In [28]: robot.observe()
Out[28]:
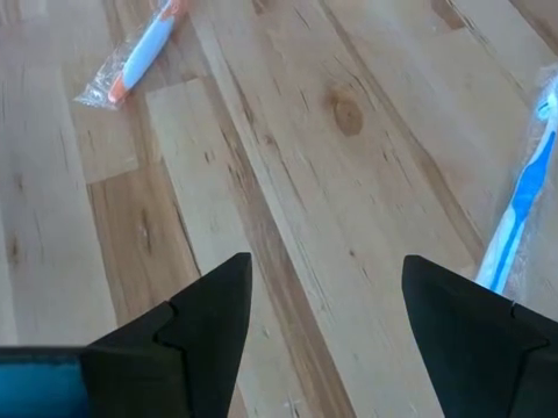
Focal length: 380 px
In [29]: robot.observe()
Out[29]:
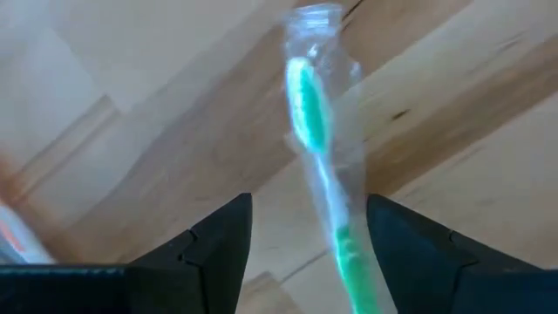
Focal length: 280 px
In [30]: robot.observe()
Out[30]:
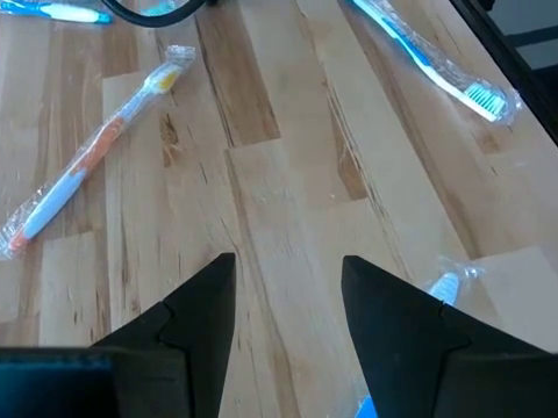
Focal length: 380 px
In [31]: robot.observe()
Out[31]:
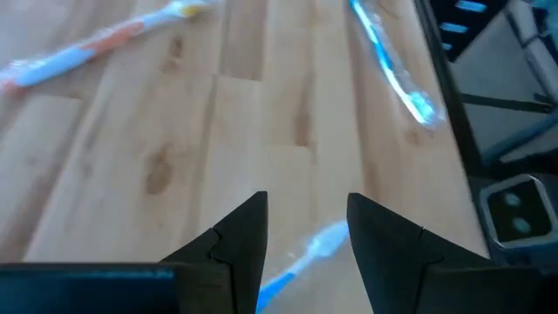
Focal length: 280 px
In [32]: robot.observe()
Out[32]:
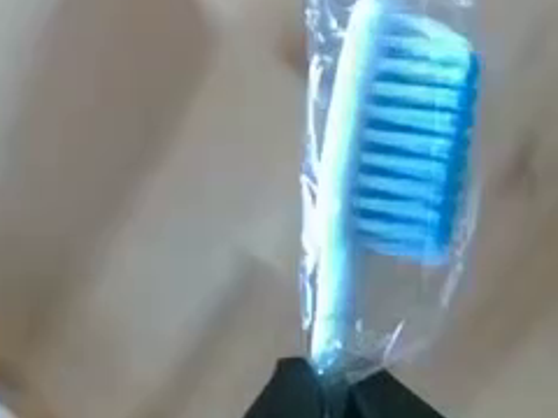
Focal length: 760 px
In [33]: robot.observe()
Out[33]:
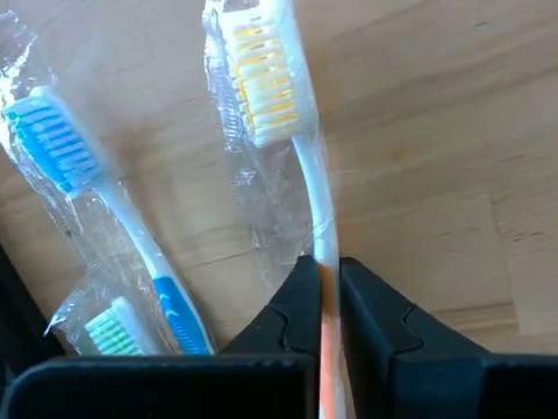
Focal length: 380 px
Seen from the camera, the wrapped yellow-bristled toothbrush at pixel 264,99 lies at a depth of 7 cm.
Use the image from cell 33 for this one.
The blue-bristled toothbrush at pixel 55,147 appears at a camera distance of 9 cm.
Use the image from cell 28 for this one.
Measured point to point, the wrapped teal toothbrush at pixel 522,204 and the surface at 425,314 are 14 cm apart.
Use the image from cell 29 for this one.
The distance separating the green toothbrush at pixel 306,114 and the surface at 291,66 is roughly 2 cm.
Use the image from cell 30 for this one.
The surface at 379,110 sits 29 cm from the camera.
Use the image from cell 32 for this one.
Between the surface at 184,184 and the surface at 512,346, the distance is 8 cm.
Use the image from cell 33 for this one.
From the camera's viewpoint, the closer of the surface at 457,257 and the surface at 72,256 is the surface at 457,257.
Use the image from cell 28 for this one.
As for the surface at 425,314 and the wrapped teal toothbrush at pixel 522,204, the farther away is the wrapped teal toothbrush at pixel 522,204.
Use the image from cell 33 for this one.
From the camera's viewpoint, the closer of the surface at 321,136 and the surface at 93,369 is the surface at 93,369.
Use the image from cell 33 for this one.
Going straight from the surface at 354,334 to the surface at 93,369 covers 5 cm.
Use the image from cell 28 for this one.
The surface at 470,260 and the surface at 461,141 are 7 cm apart.
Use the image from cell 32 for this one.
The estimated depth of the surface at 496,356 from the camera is 16 cm.
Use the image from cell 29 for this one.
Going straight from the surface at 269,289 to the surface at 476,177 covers 10 cm.
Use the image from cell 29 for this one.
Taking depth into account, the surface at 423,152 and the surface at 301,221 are 5 cm apart.
